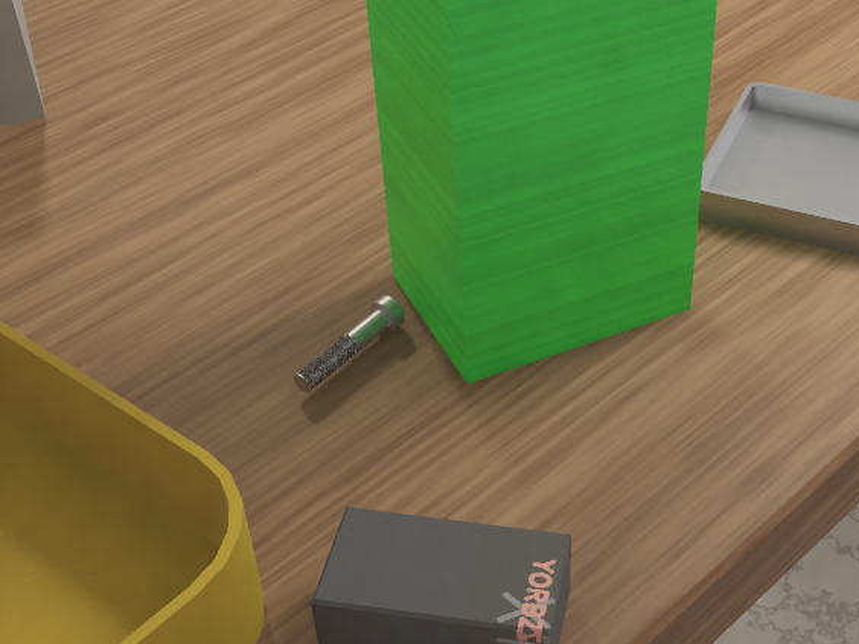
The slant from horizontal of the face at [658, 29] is 90 deg.
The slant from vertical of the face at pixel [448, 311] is 0 deg.
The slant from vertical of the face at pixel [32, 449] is 90 deg.
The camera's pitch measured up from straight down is 50 deg.
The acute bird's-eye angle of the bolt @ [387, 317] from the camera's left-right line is 51 deg.
